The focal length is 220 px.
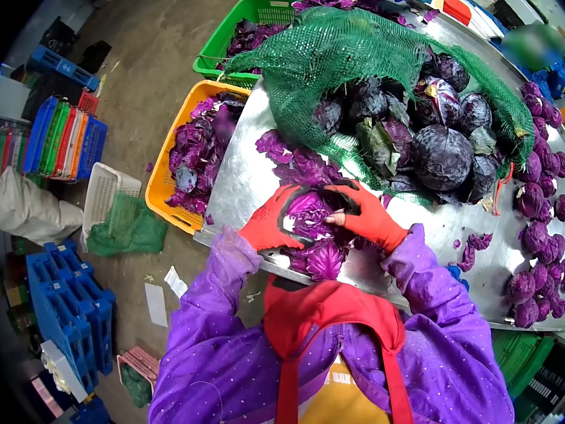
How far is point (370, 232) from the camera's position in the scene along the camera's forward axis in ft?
1.119

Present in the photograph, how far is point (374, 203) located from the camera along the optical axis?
352 millimetres

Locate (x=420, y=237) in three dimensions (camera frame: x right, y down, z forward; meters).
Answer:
(0.225, 0.042, 0.304)

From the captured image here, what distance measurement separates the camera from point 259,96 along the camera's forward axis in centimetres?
51.0

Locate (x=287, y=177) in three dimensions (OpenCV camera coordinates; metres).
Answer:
(0.010, -0.075, 0.477)

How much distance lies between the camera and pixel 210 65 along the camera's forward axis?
2.400 feet

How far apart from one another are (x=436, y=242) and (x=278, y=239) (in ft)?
1.377

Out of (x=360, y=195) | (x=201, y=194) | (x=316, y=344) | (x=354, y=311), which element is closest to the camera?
(x=316, y=344)

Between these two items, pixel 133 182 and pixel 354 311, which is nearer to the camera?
pixel 354 311

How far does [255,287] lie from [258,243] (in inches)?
38.69

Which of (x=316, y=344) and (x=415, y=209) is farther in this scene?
(x=415, y=209)

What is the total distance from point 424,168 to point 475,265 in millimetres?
381

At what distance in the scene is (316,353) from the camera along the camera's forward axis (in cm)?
21.1

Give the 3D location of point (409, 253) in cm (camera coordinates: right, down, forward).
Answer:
(19.9, 6.5, 29.8)

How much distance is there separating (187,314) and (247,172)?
1.161 ft

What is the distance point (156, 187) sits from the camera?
816mm

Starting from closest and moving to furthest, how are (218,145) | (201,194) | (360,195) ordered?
(360,195) → (218,145) → (201,194)

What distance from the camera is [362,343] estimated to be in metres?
0.231

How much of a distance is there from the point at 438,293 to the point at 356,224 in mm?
185

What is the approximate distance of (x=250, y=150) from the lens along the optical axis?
20.47 inches

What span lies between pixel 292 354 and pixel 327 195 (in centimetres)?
30.4

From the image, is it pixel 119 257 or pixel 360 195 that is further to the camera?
pixel 119 257

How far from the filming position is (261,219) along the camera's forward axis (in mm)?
387
